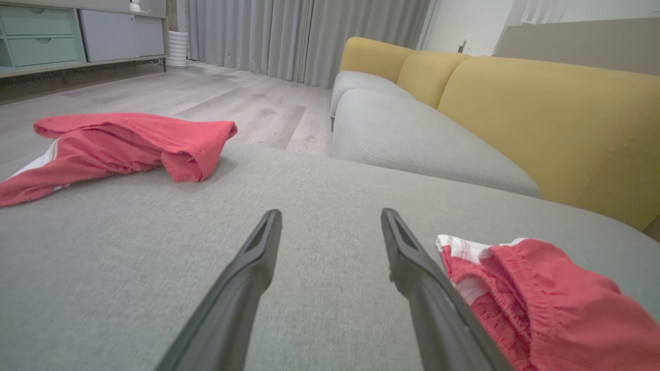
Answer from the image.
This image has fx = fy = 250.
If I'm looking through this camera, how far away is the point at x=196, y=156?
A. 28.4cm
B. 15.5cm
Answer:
A
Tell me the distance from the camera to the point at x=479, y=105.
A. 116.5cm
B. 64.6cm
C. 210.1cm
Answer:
A
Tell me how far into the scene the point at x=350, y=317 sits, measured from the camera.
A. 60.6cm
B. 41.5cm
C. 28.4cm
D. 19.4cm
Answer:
D
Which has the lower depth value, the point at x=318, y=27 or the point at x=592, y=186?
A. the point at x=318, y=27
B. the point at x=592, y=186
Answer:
B
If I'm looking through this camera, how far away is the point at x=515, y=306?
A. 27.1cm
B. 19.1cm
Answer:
B
